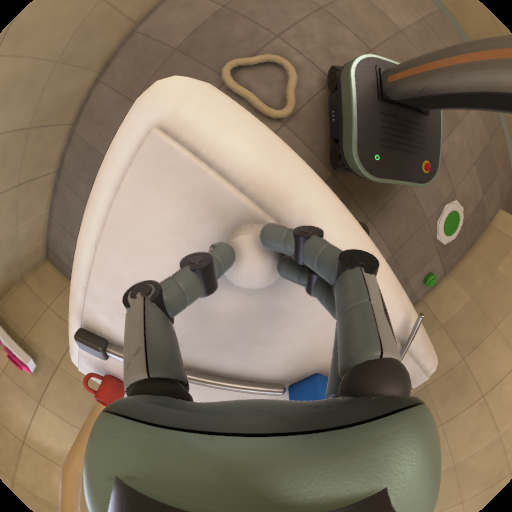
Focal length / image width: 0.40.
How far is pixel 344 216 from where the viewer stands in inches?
6.52

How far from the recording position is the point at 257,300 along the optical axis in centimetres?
17.7

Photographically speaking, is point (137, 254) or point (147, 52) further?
point (147, 52)

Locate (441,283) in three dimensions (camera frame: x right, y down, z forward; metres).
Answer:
(1.405, 0.208, 1.090)

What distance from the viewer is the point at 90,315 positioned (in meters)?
0.201

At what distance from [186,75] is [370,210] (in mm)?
1027

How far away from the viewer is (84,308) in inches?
7.68

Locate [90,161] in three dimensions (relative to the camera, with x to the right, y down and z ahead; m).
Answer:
(-0.840, -0.480, 0.720)

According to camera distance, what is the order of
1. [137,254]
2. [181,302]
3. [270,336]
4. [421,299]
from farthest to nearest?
[421,299] > [270,336] > [137,254] > [181,302]

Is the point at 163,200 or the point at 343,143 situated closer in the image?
the point at 163,200

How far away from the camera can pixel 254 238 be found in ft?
0.413

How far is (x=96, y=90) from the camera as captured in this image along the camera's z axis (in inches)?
21.00

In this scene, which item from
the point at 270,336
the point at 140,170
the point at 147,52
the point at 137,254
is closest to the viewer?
the point at 140,170

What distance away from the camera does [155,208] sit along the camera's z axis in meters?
0.134

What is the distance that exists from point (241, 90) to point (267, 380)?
87.3 centimetres

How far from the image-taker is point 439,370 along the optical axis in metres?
0.768

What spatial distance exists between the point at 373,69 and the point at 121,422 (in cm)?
80.5

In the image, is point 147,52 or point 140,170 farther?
point 147,52

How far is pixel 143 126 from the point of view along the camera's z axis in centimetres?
11.1

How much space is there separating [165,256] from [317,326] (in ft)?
0.527

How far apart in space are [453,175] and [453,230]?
364 mm

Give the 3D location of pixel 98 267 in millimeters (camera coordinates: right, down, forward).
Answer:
(-157, 11, 162)

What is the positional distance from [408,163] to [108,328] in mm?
891
